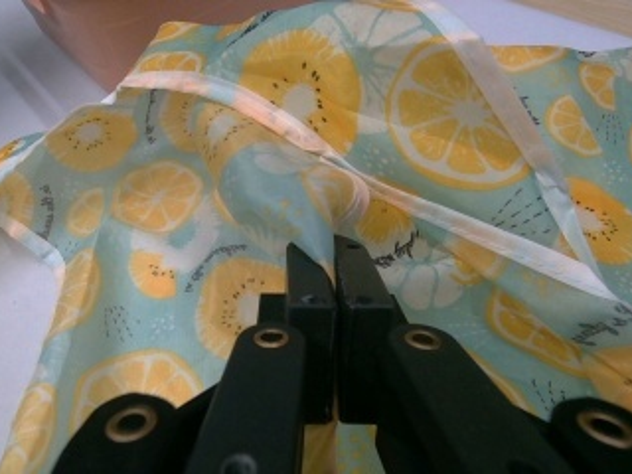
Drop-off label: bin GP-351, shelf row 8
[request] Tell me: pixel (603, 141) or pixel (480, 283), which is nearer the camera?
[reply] Looks like pixel (480, 283).
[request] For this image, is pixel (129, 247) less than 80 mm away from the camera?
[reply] No
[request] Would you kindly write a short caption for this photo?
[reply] A black robotic gripper pinches a light teal fabric item printed with yellow citrus and kiwi slices.
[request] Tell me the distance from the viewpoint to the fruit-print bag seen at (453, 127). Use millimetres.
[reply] Approximately 168 mm.
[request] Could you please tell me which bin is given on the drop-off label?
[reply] The label gives bin GP-351.
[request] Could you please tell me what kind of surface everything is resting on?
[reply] A plain, pale white surface
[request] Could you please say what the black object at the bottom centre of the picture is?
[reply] A robot gripper
